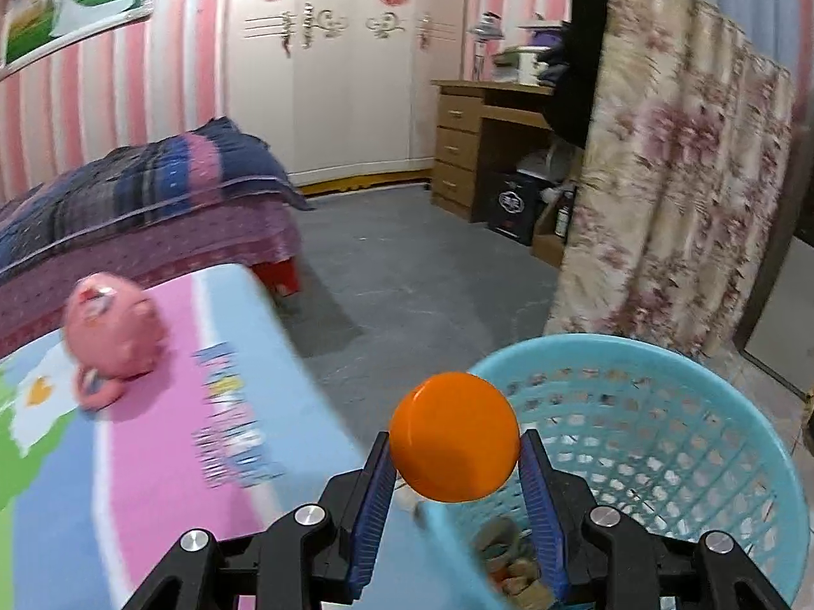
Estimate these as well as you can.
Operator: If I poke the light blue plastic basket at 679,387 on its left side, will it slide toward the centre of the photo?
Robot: no
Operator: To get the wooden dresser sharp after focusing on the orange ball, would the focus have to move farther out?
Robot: yes
